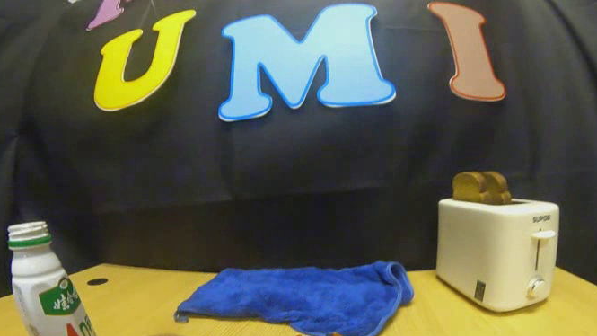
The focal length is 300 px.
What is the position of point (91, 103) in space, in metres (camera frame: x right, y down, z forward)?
(-0.590, -0.242, 0.653)

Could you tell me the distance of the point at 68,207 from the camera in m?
0.615

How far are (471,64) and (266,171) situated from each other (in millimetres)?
564

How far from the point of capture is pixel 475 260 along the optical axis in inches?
12.83

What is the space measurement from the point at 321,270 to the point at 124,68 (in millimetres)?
781

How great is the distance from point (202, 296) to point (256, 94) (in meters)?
0.465

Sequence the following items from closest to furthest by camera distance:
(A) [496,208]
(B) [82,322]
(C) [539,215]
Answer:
1. (B) [82,322]
2. (C) [539,215]
3. (A) [496,208]

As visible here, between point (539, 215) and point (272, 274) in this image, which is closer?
point (539, 215)

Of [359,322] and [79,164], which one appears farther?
[79,164]

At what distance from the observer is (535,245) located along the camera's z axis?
25.5cm

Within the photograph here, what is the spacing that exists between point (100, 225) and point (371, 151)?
2.331 ft

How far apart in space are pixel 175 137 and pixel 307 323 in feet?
1.758

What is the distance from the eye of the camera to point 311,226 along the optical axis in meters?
0.568

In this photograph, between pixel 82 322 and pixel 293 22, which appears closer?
pixel 82 322

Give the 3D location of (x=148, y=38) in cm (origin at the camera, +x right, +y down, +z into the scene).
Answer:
(-42.4, -44.5, 66.9)

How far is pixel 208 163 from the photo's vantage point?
0.612 m

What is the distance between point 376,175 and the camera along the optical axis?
1.826ft

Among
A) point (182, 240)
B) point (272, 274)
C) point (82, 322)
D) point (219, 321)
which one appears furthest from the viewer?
point (182, 240)

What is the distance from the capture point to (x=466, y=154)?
1.774 feet

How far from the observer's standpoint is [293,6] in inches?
24.85

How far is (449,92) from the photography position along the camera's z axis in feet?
1.829

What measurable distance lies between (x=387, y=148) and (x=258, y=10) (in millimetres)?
519

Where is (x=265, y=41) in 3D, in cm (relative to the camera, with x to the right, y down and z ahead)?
(-7.9, -34.3, 61.9)
